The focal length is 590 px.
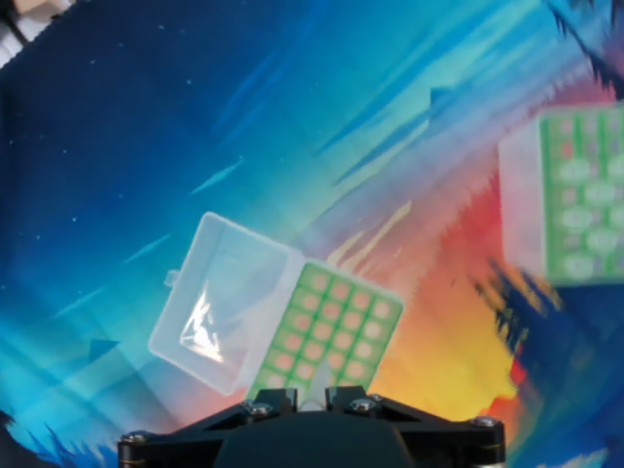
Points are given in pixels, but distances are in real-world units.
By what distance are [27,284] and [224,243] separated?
20.2 centimetres

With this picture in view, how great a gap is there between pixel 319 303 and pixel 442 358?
195mm

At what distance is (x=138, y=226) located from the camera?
59.2 centimetres

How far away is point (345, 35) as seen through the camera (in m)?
0.577

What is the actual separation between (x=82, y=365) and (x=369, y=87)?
0.400 metres

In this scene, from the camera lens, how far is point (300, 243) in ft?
1.922

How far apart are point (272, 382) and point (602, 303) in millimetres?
341

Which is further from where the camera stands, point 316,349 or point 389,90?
point 389,90

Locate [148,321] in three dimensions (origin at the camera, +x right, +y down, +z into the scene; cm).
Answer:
(-16.5, 8.9, 59.4)

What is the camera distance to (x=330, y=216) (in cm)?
58.4

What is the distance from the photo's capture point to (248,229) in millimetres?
588

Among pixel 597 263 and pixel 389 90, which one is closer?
pixel 597 263

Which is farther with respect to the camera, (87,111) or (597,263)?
(87,111)

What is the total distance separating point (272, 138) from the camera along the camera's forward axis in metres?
0.584

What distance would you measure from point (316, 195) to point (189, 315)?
6.78 inches

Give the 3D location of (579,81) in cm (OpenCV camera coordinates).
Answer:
(25.8, -14.7, 56.9)

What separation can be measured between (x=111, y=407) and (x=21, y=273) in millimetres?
162

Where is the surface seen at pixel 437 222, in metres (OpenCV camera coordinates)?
(0.124, -0.011, 0.580)

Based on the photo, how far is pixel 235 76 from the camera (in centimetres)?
58.3

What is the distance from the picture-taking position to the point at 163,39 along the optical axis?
58.5 cm

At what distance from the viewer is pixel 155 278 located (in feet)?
1.944
